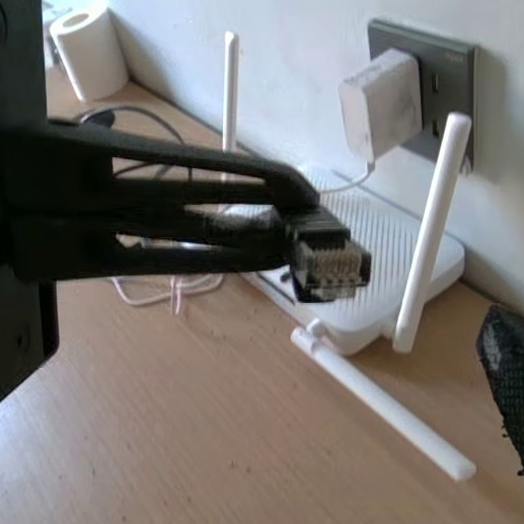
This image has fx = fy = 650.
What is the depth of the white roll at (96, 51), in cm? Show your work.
Physical size ≈ 7.8 cm
Edge pixels: (63, 62), (118, 45)
Size in pixels = √((118 - 63)² + (62 - 45)²) = 58 px
Distance = focal length · physical size / size in pixels = 650 · 7.8 / 58 = 87.4 cm
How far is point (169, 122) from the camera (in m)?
0.804
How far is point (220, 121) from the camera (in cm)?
73.6
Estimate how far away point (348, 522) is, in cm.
40.1
